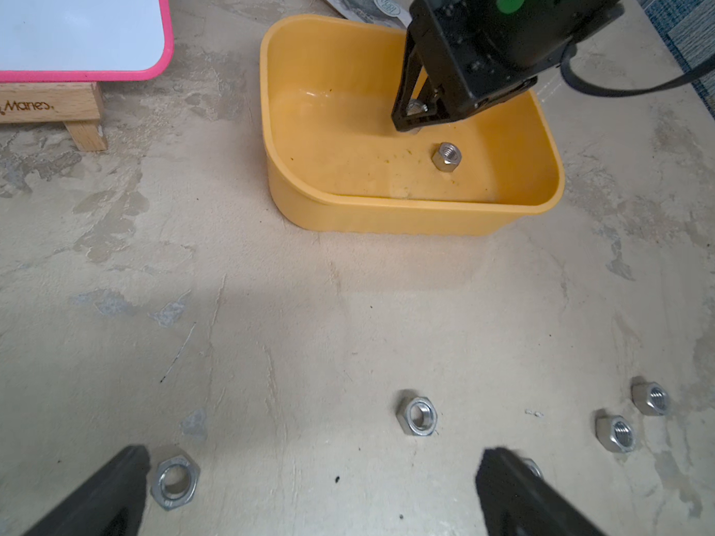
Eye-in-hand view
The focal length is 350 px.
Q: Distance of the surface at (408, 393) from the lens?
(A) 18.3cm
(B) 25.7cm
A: B
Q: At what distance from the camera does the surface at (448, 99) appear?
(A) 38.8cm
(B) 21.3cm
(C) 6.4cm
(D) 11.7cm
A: B
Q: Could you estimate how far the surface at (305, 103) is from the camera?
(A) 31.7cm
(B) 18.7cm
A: A
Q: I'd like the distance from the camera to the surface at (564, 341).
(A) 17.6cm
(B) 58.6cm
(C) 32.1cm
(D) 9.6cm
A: C
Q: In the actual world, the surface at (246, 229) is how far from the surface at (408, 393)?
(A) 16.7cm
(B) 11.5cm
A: A
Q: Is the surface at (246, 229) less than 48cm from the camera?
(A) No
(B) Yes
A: B
